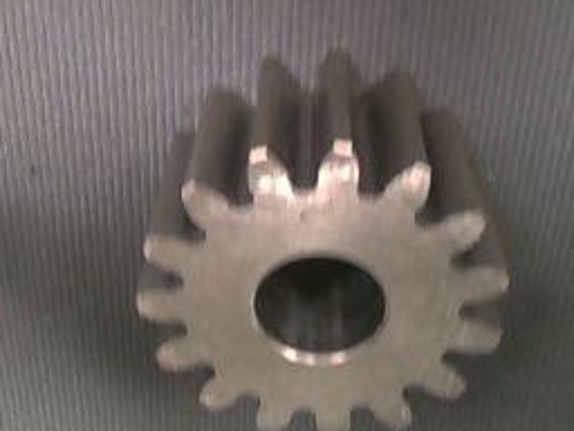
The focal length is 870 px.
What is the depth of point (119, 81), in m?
0.114
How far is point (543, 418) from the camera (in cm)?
13.7
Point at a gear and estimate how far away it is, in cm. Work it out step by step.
Pixel: (321, 250)
Opposite edges: (150, 221), (505, 270)
Size in pixels = √((505 − 150)² + (270 − 221)²) = 358 px
Real size ≈ 4.0 cm
Depth = focal length × real size / size in pixels = 870 × 4.0 / 358 = 9.7 cm
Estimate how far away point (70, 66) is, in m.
0.113
